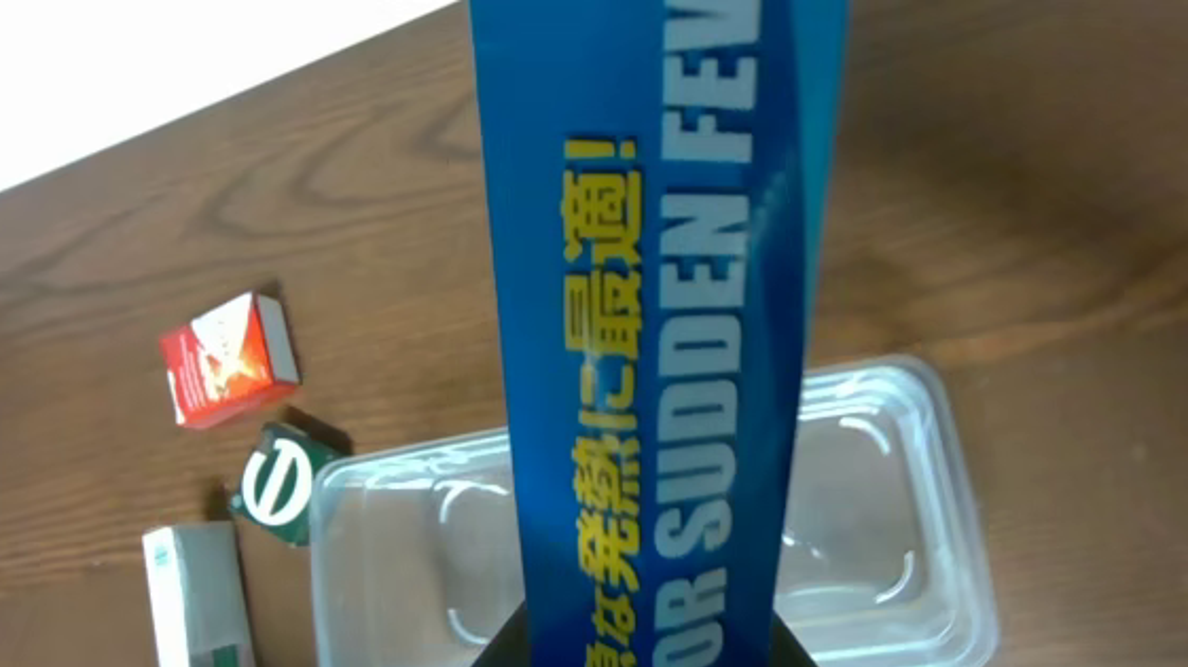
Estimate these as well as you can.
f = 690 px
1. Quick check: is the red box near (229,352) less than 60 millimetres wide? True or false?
false
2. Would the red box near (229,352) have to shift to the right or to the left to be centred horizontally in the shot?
right
